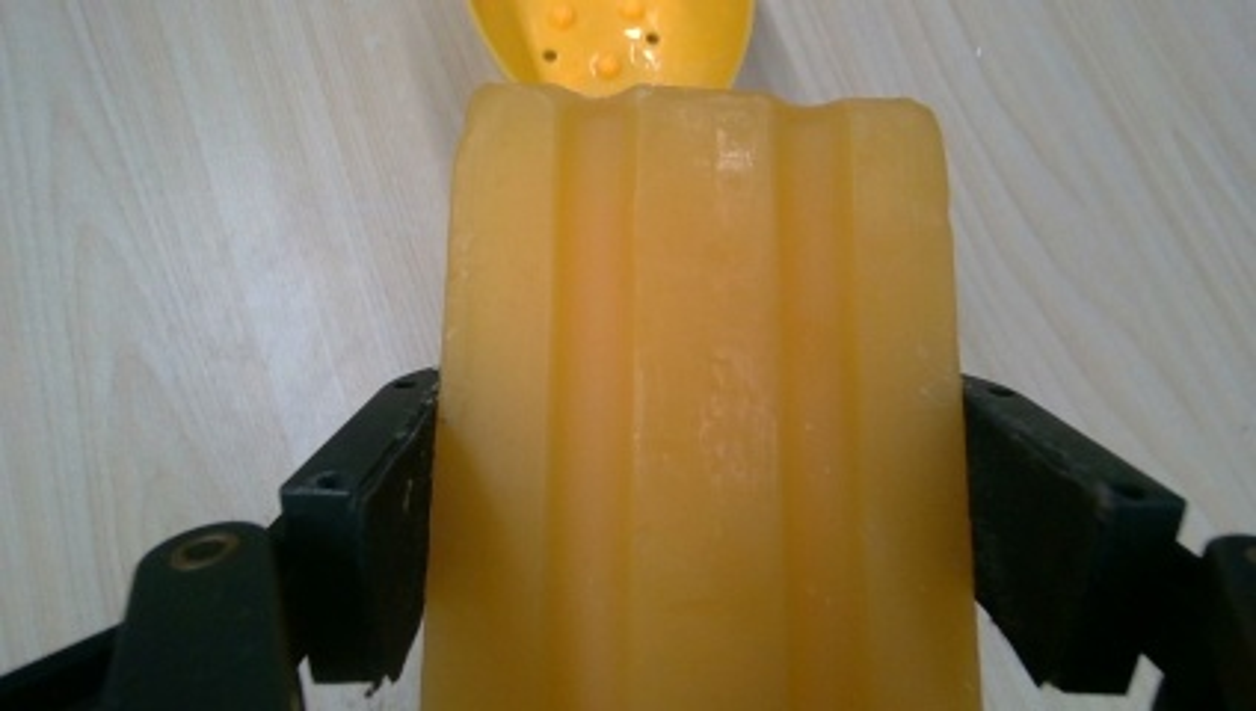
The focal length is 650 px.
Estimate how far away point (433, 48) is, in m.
0.215
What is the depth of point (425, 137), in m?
0.209
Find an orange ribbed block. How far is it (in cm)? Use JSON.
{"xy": [697, 401], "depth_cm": 7.9}
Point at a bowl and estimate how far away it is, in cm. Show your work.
Location: (611, 39)
Edge pixels: (490, 48), (745, 48)
Size in pixels = 745 - 490 = 255 px
Actual size ~ 8.0 cm
Distance = focal length * actual size / size in pixels = 650 * 8.0 / 255 = 20.4 cm
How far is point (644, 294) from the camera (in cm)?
8.1
